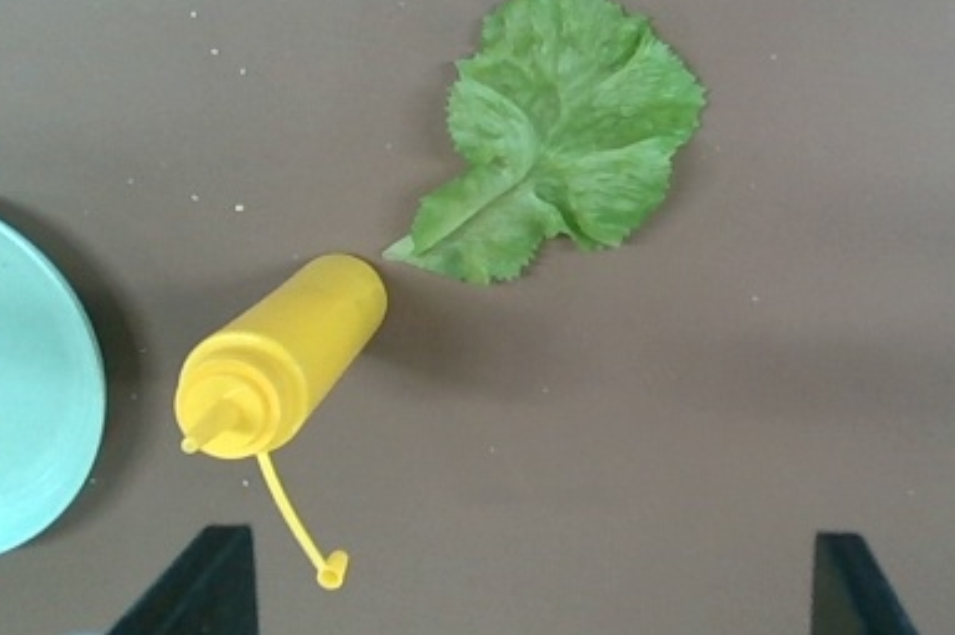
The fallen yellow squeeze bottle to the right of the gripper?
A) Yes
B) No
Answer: B
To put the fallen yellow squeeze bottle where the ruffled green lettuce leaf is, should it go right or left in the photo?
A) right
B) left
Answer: A
